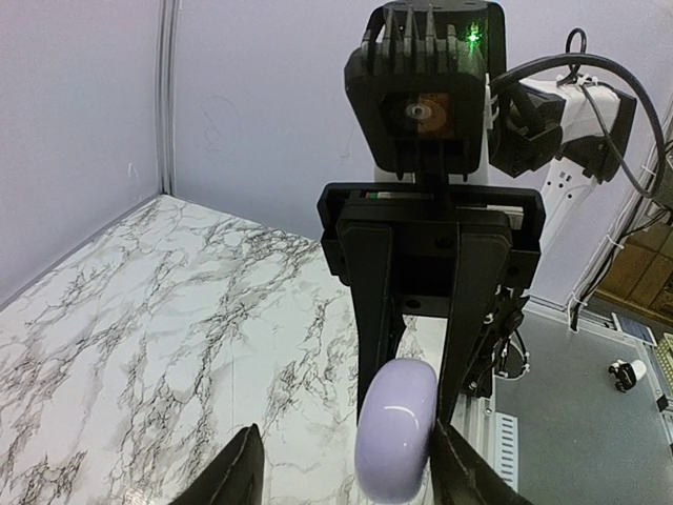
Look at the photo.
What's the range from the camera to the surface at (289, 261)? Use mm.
658 millimeters.
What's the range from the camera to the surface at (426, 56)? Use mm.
71 millimeters.
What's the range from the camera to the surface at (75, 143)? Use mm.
517 millimeters.
